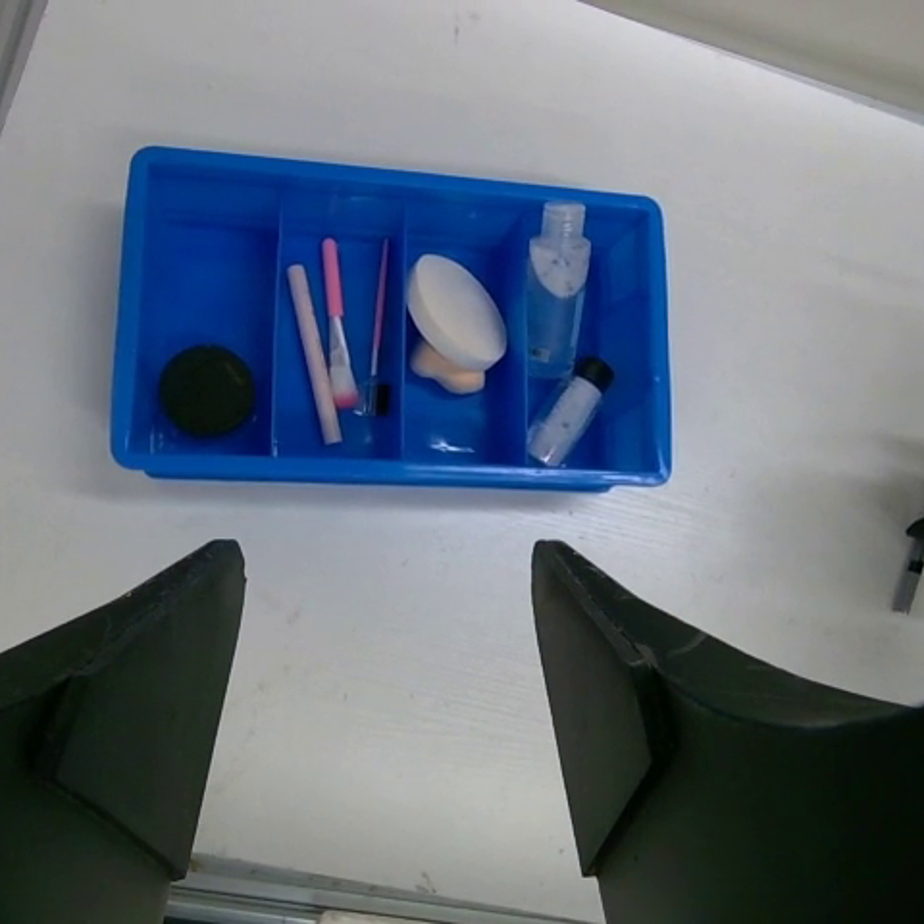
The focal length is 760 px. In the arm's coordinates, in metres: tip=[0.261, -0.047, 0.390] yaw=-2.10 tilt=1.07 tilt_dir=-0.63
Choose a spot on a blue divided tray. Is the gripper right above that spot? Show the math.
Blue divided tray: at (216, 222)
Going straight down, the gripper lands at: (308, 589)
Offset right in the image ≈ -0.069 m
Offset up in the image ≈ 0.254 m
Image right, in the arm's axes = (cos(yaw), sin(yaw)) = (cos(-2.10), sin(-2.10)) = (-0.505, -0.863)
Image up, in the arm's axes = (-sin(yaw), cos(yaw)) = (0.863, -0.505)
Move = offset right × image right + offset up × image up = -0.069 × (-0.505, -0.863) + 0.254 × (0.863, -0.505) = (0.254, -0.069) m
New position = tip + move = (0.261, -0.047) + (0.254, -0.069) = (0.515, -0.116) m
Distance to move = √(0.254² + (-0.069)²) = 0.263 m
Lined up (within 0.02 m)? 0.263 ≥ 0.02, so no
